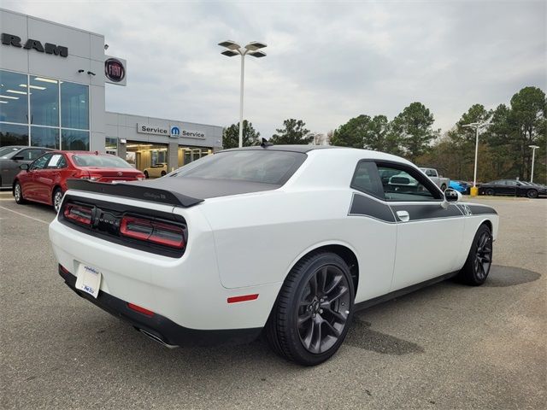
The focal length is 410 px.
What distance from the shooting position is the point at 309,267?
2533 millimetres

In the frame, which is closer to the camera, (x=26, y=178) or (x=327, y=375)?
(x=327, y=375)

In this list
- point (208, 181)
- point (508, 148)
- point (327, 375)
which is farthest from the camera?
point (508, 148)

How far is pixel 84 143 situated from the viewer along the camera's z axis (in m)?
19.8

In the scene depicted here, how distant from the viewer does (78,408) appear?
2.11 meters

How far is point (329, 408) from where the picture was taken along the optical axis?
218cm

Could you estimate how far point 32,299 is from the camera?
371 cm

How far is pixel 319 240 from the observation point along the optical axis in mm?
2584

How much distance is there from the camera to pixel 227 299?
2.17m

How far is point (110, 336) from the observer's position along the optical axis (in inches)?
117

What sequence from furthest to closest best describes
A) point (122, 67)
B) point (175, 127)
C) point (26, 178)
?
point (175, 127)
point (122, 67)
point (26, 178)

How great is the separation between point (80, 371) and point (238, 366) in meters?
0.94

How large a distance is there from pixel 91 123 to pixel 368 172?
63.8ft

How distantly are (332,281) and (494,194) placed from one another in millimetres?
35400

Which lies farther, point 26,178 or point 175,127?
point 175,127

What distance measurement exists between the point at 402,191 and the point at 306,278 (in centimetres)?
165

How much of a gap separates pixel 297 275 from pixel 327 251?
0.35 m

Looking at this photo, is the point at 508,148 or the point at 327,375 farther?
the point at 508,148

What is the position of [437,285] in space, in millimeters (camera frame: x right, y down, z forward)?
(1820, 898, 4613)

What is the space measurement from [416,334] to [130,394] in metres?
2.12

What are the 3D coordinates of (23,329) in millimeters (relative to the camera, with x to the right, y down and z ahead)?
(-1849, 920, 3068)

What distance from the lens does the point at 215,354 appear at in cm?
275

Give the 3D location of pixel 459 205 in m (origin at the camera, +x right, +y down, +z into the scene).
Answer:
(1.88, 0.00, 4.20)
